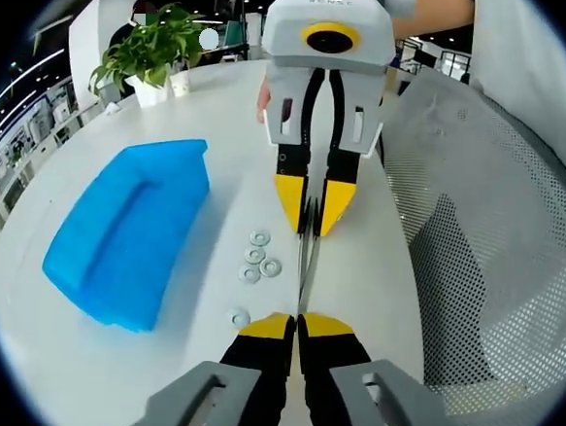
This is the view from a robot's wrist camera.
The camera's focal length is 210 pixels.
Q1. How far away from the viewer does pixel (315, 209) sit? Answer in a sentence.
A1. Along the camera's viewing axis, pixel (315, 209) is 0.181 meters out.

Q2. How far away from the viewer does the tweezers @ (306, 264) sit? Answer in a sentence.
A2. Along the camera's viewing axis, the tweezers @ (306, 264) is 0.147 meters out.

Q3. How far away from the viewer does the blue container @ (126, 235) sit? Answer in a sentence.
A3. Along the camera's viewing axis, the blue container @ (126, 235) is 0.157 meters out.

